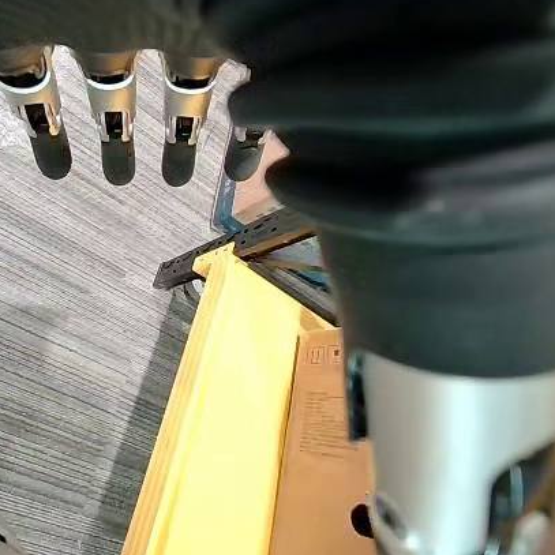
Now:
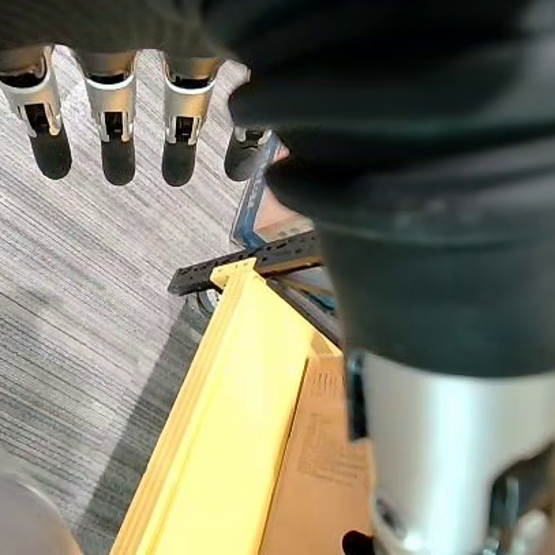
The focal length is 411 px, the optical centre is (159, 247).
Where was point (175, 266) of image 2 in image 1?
[158, 261]
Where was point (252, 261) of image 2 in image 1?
[231, 245]
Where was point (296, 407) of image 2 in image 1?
[292, 386]
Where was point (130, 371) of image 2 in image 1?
[124, 372]
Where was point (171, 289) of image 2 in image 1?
[156, 285]
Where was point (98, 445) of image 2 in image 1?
[100, 451]
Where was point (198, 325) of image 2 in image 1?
[187, 317]
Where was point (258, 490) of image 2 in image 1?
[263, 475]
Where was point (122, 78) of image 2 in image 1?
on the gripper
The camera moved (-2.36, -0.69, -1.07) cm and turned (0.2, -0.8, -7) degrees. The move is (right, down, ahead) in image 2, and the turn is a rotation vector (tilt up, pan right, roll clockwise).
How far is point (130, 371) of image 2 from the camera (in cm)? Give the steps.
Match in image 1: (124, 372)
Lens distortion: small
Corrected for the turn = (124, 372) rotated by (-0.2, 0.8, 7) degrees = (115, 369)
Shift in x = 115 - 130 = -15 px
Pixels from centre = 115 - 159 = -44 px
Depth = (focal length · move right - pixels from centre · move ahead) / shift = (411 · (-2.36) - (-44) · (-1.07)) / (-15) = (-969.96 - 47.08) / (-15) = -1017.04 / (-15) = 67.8 cm
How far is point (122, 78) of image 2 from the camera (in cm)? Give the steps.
Match in image 1: it moves with the camera, so can't triangulate
Depth ≈ 14.6 cm
